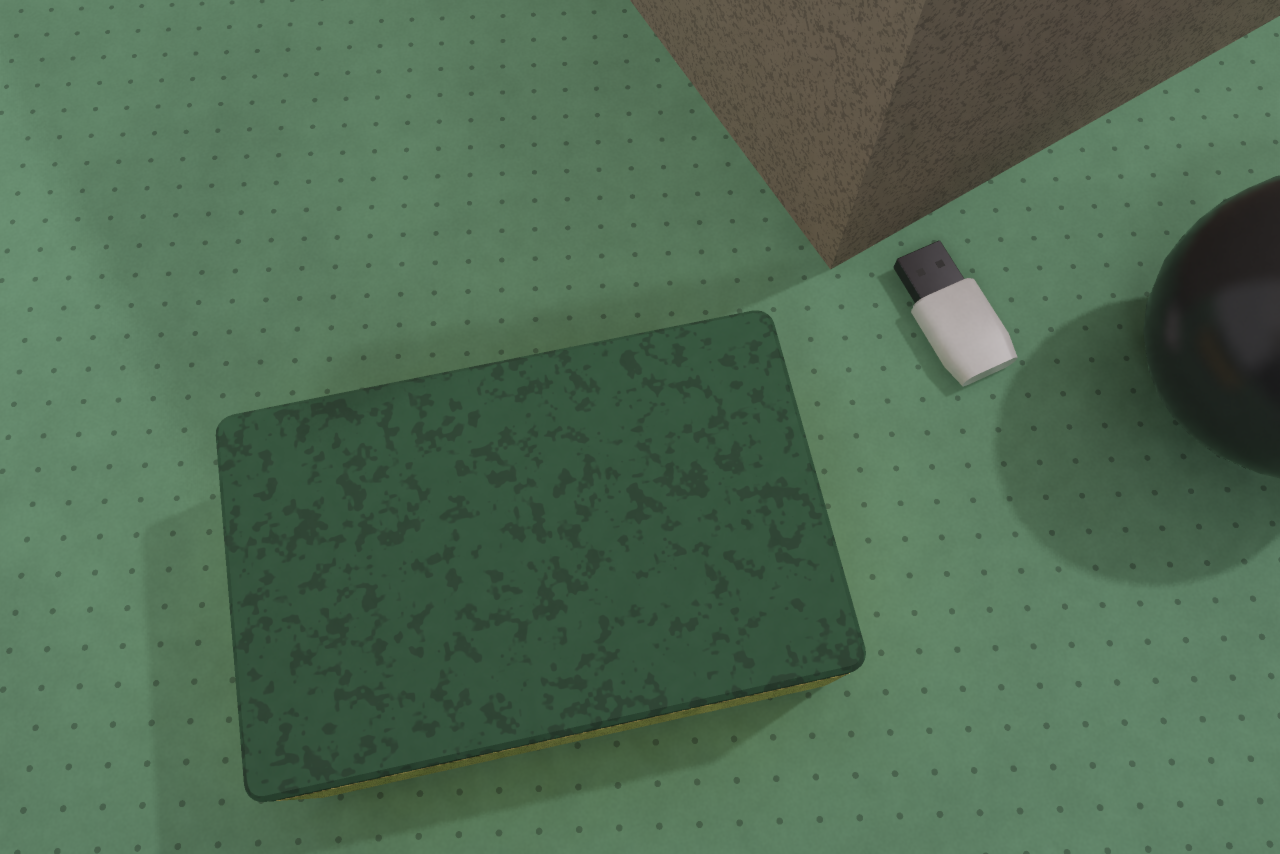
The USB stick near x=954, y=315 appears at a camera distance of 237 mm.
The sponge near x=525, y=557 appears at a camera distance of 191 mm.
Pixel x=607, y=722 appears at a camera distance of 181 mm.
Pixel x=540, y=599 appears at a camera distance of 188 mm.
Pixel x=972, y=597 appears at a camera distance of 223 mm.
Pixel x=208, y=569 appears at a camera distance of 227 mm.
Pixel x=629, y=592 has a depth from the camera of 188 mm.
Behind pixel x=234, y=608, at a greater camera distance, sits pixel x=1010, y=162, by 66 mm.
